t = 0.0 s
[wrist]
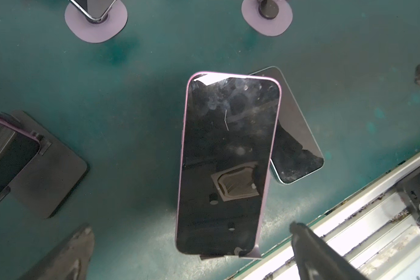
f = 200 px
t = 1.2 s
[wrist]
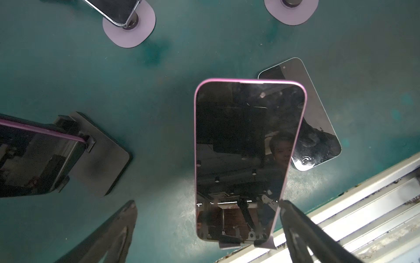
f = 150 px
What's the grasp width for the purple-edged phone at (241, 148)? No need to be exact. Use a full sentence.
The estimated width of the purple-edged phone at (241, 148) is 7 centimeters.
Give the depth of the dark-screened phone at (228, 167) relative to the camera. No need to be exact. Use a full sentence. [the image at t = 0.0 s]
The z-distance from the camera to the dark-screened phone at (228, 167) is 16 centimeters.
